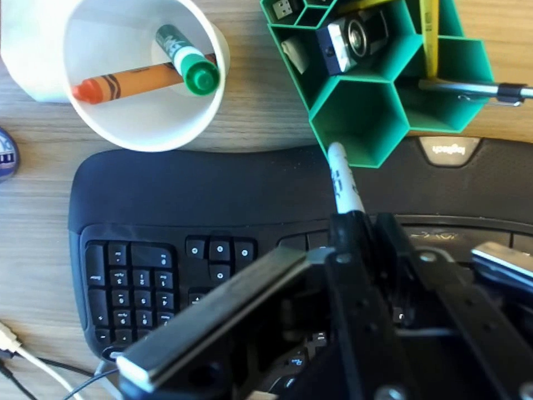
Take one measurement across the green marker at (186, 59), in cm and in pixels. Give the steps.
Physical span ≈ 1.7 cm
Opposite edges: (176, 70), (197, 49)
Span in pixels = √((197 − 176)² + (70 − 49)²) = 30 px
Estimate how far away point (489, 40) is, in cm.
30.3
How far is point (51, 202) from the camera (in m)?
0.368
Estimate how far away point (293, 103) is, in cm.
32.6
